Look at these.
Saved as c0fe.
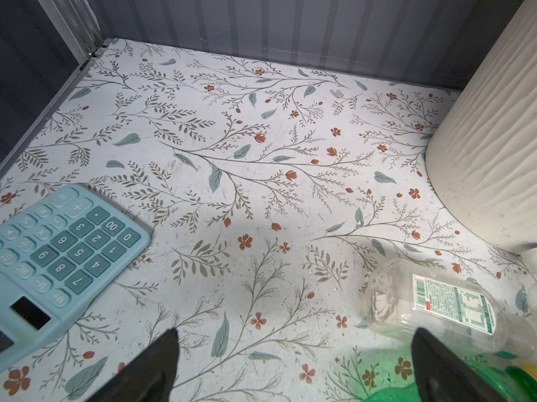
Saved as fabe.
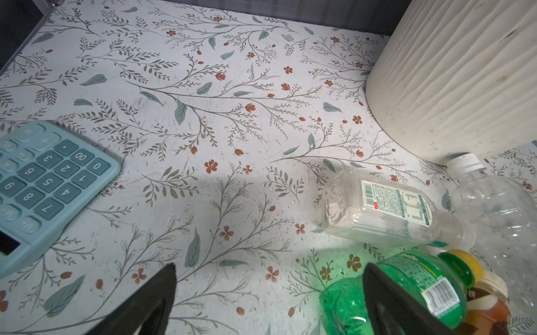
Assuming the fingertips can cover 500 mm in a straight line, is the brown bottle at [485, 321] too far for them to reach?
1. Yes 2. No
2
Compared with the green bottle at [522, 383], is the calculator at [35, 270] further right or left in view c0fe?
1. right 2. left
2
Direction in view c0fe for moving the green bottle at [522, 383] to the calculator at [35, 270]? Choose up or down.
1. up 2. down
1
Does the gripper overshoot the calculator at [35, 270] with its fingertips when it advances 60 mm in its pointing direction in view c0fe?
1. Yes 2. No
2
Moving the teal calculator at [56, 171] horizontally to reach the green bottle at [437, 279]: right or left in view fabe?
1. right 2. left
1
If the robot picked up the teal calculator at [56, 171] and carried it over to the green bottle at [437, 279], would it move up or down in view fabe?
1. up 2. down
2
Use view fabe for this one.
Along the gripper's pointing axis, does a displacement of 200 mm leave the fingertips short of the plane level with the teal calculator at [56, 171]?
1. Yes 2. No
2
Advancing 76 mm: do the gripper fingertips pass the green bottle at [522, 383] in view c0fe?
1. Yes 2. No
1
